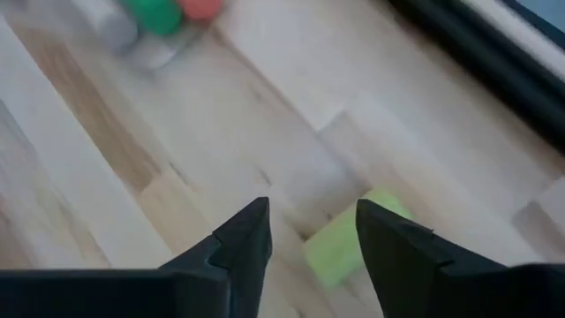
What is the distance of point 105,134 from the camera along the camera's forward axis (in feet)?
0.74

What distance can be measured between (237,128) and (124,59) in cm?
11.6

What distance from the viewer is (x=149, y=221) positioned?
0.21 m

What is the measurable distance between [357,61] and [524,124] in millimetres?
107

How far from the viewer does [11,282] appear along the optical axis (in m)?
0.04

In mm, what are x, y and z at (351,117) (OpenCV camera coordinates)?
(43, -29, 191)

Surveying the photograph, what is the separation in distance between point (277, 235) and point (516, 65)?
0.17 metres

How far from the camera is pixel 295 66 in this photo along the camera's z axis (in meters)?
0.20

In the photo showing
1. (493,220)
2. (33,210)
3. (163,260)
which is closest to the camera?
(493,220)

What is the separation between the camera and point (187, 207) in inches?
8.13

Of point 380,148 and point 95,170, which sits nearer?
point 380,148

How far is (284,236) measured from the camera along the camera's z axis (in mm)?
191

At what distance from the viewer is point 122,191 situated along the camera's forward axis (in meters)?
0.22

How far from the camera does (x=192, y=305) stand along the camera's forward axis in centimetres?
4.4

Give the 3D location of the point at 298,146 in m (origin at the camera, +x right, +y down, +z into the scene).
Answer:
(0.008, -0.010, 0.196)

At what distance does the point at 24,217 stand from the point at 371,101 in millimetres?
288

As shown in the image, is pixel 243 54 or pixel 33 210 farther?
pixel 33 210
